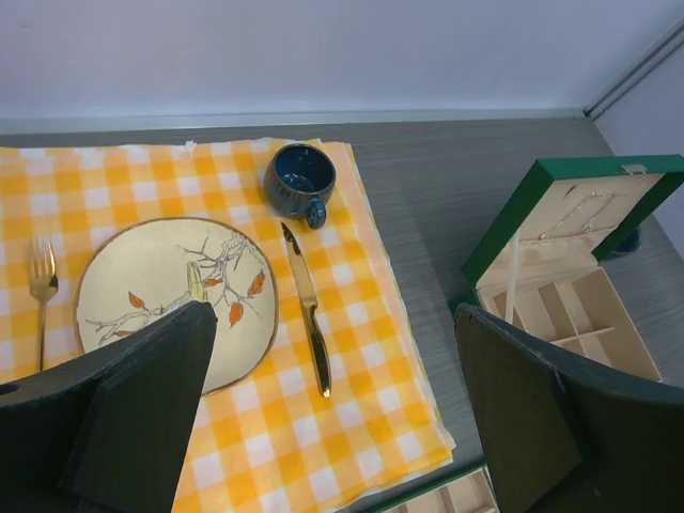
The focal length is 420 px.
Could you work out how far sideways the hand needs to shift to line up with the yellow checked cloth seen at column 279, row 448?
59 millimetres left
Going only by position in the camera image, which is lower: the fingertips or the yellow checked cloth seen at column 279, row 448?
the yellow checked cloth seen at column 279, row 448
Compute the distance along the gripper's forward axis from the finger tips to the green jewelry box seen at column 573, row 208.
269 millimetres
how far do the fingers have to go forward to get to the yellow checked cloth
39 millimetres
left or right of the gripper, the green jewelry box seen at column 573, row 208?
right
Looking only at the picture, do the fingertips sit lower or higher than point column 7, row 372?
higher
